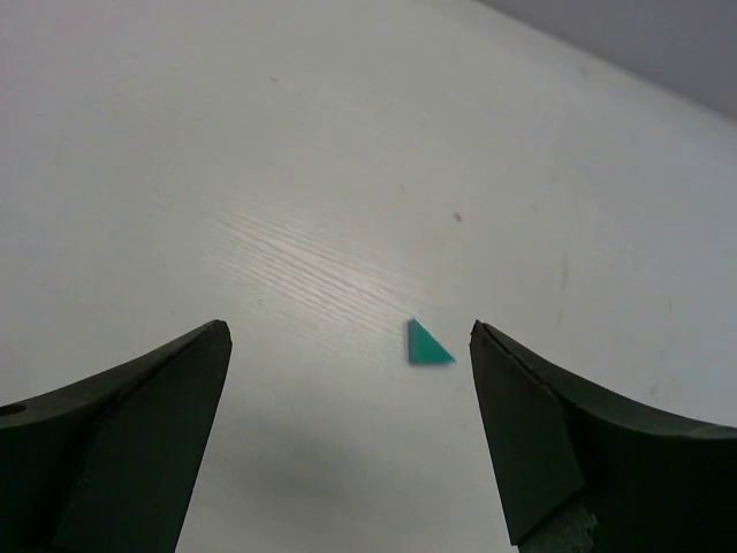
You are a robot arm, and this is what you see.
- depth of the spot at pixel 209,28
I need it in inches.
= 16.0
- Judge whether the spot at pixel 319,322 lies more than 26 inches away from the camera. True or false?
= false
- What's the depth of the spot at pixel 336,298 in this frame in inches?
= 15.0
- Can you tell if the spot at pixel 52,82 is closer to the camera than the spot at pixel 154,486? True or false?
= false
